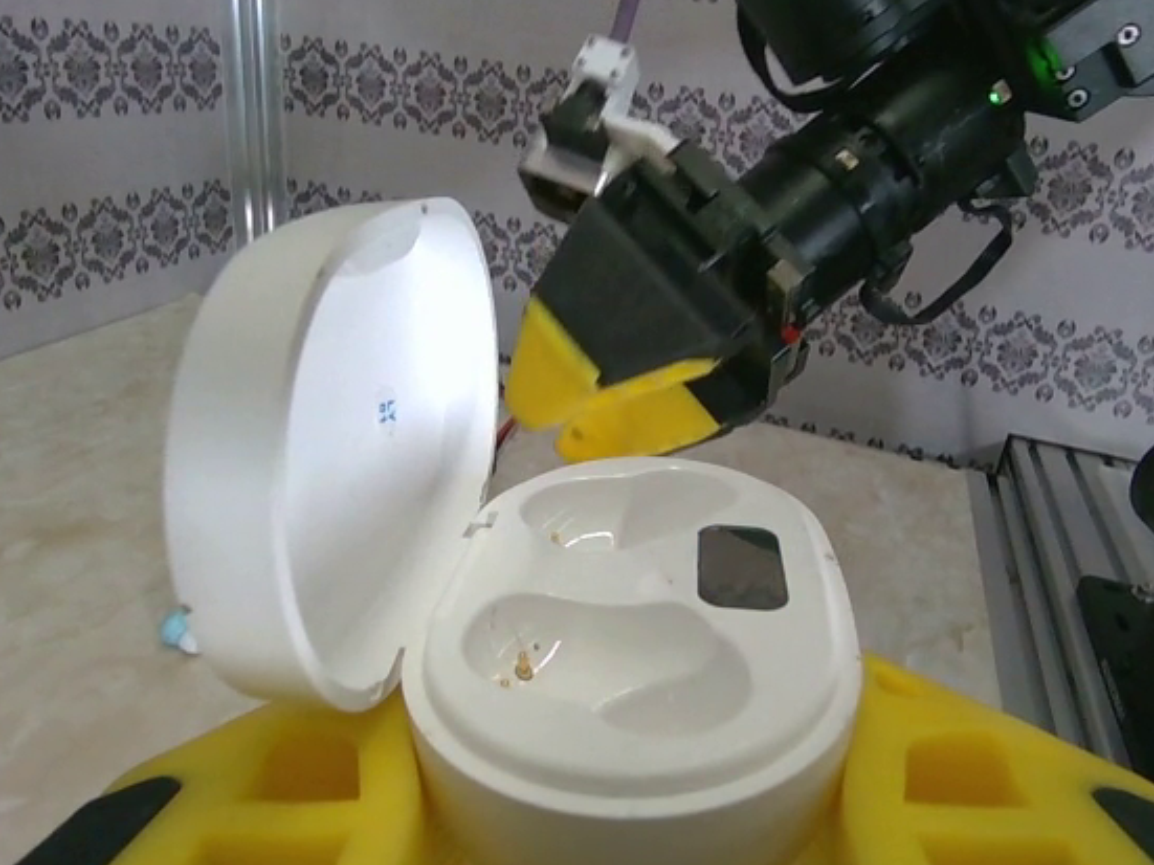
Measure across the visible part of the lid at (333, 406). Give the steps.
Actual size ≈ 3.8 cm
Edges: (301, 697), (356, 206)
Size in the image = sqrt((356 - 301)^2 + (697 - 206)^2) = 494 px
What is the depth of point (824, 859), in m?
0.062
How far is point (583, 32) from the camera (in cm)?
67.6
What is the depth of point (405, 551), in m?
0.085
